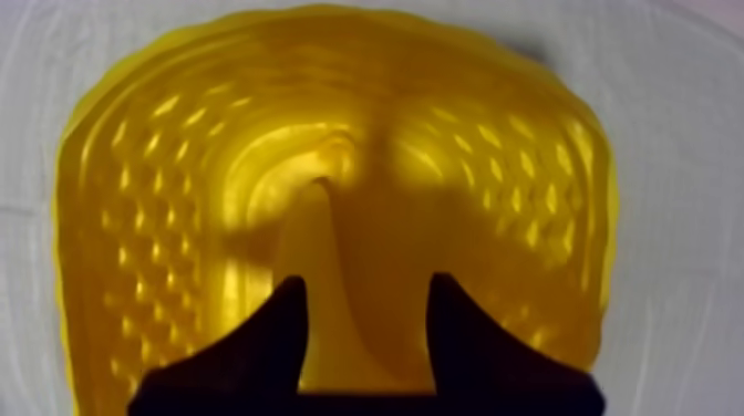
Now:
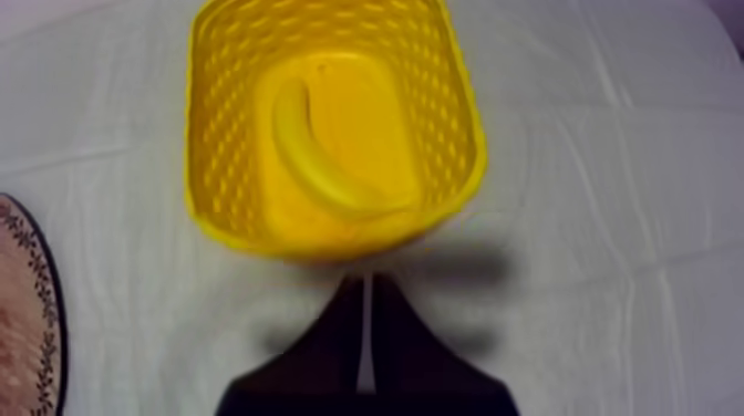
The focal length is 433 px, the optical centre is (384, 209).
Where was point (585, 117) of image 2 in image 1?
[685, 300]
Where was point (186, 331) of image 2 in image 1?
out of view
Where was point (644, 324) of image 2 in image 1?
out of view
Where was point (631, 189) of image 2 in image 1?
[685, 393]
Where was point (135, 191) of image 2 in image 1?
[54, 294]
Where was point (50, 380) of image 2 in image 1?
out of view
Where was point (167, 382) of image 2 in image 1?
out of view
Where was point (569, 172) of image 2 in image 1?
[633, 374]
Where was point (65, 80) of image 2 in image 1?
out of view
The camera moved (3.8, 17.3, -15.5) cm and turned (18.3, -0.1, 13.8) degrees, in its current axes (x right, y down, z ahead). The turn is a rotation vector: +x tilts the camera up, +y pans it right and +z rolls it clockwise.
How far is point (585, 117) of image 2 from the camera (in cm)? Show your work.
Same point in image 1: (685, 300)
Lens distortion: too large to triangulate
Depth by eye ≈ 37.4 cm
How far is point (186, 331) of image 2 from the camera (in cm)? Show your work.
Same point in image 1: out of view, so can't triangulate
Depth by eye ≈ 29.8 cm
